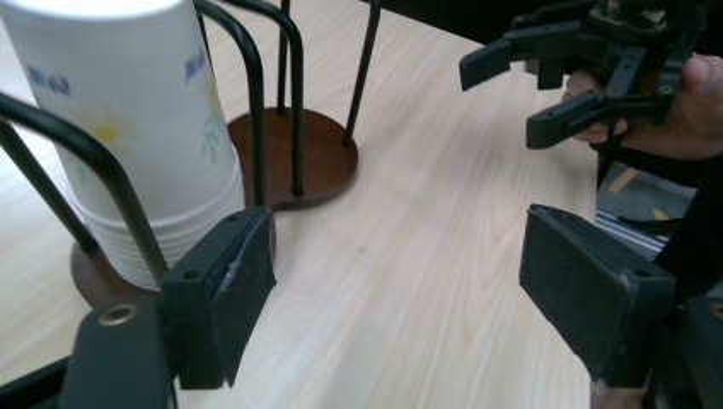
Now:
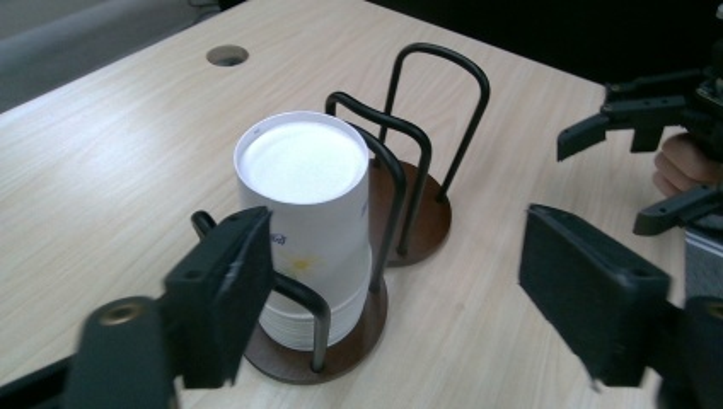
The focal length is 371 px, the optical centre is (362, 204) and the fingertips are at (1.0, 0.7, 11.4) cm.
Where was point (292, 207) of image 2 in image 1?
[59, 22]
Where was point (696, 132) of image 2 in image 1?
[591, 57]
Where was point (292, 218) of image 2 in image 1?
[68, 49]
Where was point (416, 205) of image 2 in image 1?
[300, 125]
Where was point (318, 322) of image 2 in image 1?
[113, 196]
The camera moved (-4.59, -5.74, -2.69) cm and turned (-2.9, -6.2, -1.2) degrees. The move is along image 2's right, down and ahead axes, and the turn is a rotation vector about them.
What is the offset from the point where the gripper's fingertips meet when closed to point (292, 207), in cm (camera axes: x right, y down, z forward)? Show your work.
In image 1: (59, 22)
Lens distortion: small
Corrected for the turn = (59, 22) rotated by (2.9, 6.2, 1.2) degrees = (118, 8)
Shift in y = 8 - 207 = -199 px
Pixels from centre = 8 - 204 = -196 px
Depth = (focal length * move down - pixels from centre * move ahead) / shift = (371 * (-5.74) - (-196) * (-2.69)) / (-199) = (-2129.54 - 527.24) / (-199) = -2656.78 / (-199) = 13.4 cm
Right of the camera = (x - centre x) * depth / focal length = (292 - 362) * 13.4 / 371 = -2.5 cm
Down from the camera = (y - centre y) * depth / focal length = (207 - 204) * 13.4 / 371 = 0.1 cm
From the fingertips = (right, down, depth) - fingertips = (-2.5, 0.1, 13.4) - (1.0, 0.7, 11.4) = (-3.5, -0.6, 2.0) cm
Between the fingers? no
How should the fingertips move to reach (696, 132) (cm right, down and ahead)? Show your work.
In image 1: (591, 57)
Lens distortion: small
Corrected for the turn = (591, 57) rotated by (2.9, 6.2, 1.2) degrees = (661, 28)
Shift in y = 28 - 132 = -104 px
Pixels from centre = 28 - 204 = -176 px
Depth = (focal length * move down - pixels from centre * move ahead) / shift = (371 * (-5.74) - (-176) * (-2.69)) / (-104) = (-2129.54 - 473.44) / (-104) = -2602.98 / (-104) = 25.0 cm
Right of the camera: about 22.8 cm
Down from the camera: about -5.0 cm
From the fingertips = (right, down, depth) - fingertips = (22.8, -5.0, 25.0) - (1.0, 0.7, 11.4) = (21.8, -5.7, 13.6) cm
Between the fingers? no
